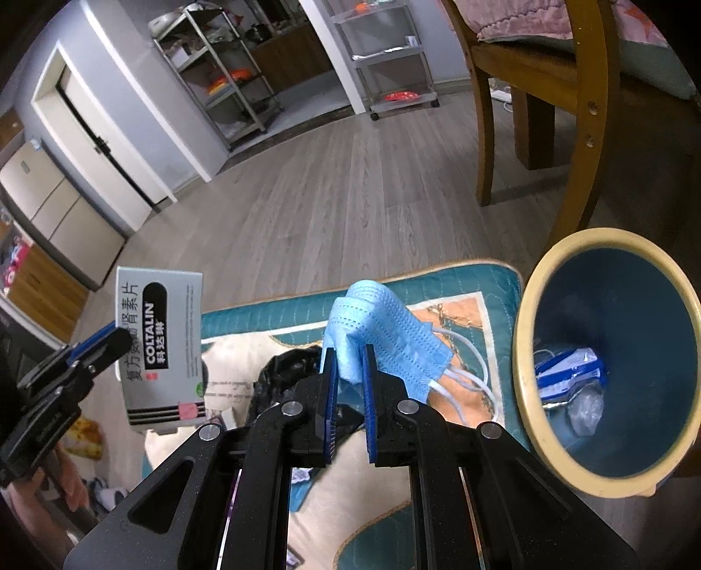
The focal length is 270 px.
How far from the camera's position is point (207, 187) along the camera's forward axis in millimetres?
1525

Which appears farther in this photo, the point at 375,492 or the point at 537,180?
the point at 537,180

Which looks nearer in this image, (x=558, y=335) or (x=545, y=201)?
(x=558, y=335)

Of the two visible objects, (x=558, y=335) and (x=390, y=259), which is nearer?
(x=558, y=335)

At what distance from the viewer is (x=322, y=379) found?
0.313 ft

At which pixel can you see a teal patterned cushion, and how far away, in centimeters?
(473, 285), 25.1 centimeters

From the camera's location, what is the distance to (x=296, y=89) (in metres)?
2.530

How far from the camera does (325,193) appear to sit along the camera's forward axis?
2.924 ft

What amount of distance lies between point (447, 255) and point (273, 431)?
571 millimetres

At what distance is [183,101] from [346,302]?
2.152m

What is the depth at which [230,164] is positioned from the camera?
160.8 centimetres

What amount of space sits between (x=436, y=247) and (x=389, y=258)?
0.114 m

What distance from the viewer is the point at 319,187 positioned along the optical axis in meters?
0.927

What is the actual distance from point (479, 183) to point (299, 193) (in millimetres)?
644

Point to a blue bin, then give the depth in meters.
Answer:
(543, 281), 0.197 meters

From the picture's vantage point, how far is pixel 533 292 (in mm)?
195

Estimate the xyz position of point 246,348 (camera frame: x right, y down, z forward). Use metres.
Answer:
(-0.134, 0.074, 0.321)

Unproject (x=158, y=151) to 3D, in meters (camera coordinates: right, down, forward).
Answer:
(-1.377, -0.983, 1.366)

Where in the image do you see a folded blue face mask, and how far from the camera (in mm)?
(381, 329), 137 mm

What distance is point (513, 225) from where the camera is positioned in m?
0.548
